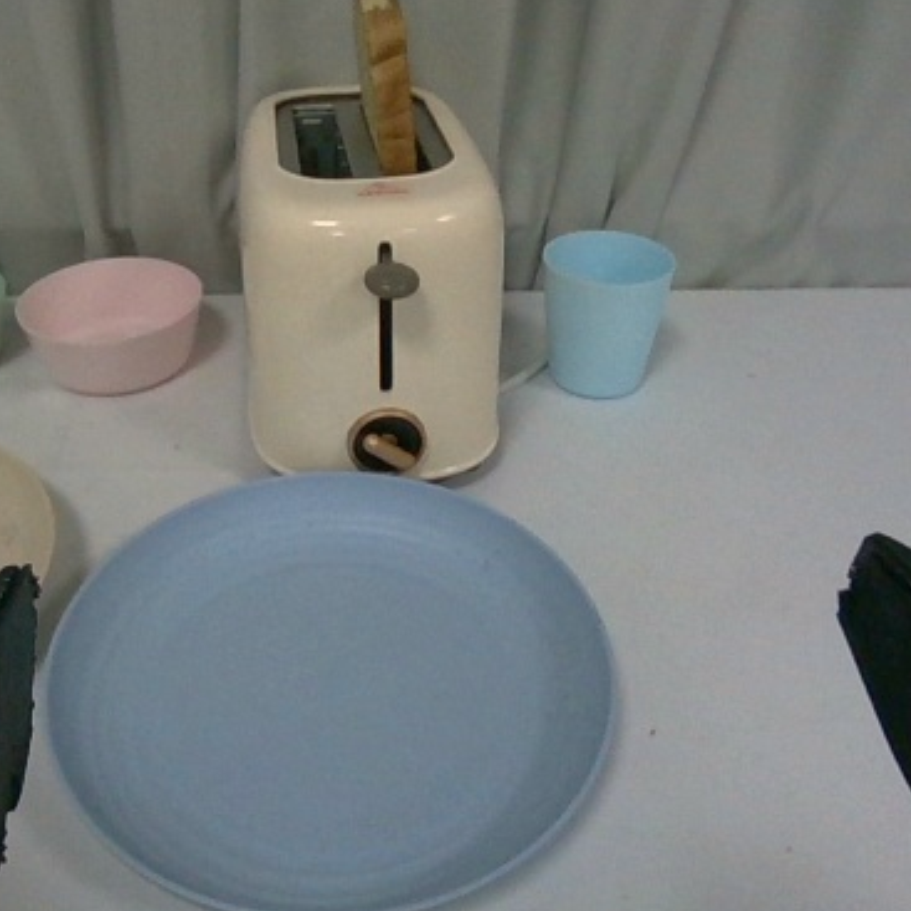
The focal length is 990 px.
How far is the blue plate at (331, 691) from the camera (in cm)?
38.3
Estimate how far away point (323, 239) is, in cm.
45.7
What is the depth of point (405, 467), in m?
0.496
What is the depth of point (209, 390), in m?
0.617
